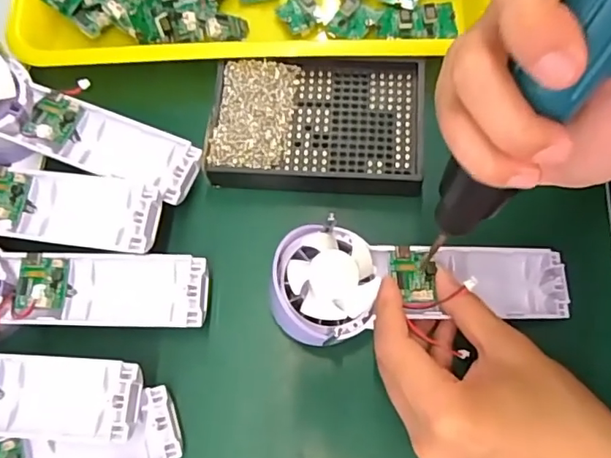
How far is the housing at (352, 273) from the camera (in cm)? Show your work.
Endpoints: (268, 288), (558, 254)
Physical size ≈ 16.7 cm
Size in pixels = √((558 − 268)² + (288 − 254)²) = 292 px
Focal length ≈ 540 px
Depth = focal length × physical size / size in pixels = 540 × 16.7 / 292 = 30.9 cm
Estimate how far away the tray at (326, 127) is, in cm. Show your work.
Endpoints: (210, 120), (422, 129)
Physical size ≈ 13.9 cm
Size in pixels = √((422 − 210)² + (129 − 120)²) = 212 px
Depth = focal length × physical size / size in pixels = 540 × 13.9 / 212 = 35.4 cm
